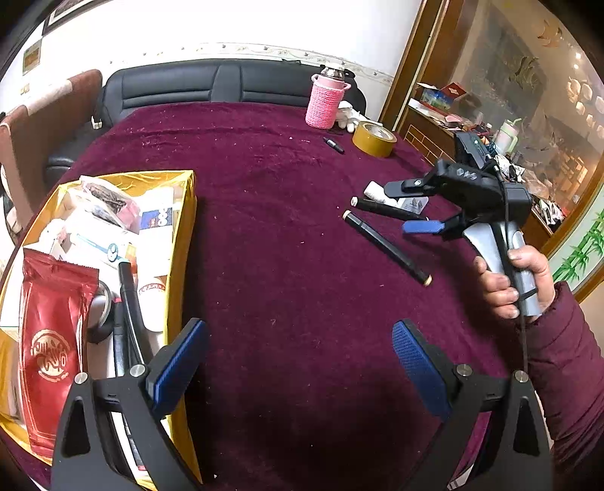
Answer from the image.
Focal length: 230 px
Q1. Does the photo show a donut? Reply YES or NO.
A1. NO

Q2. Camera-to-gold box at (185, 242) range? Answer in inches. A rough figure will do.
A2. 8 in

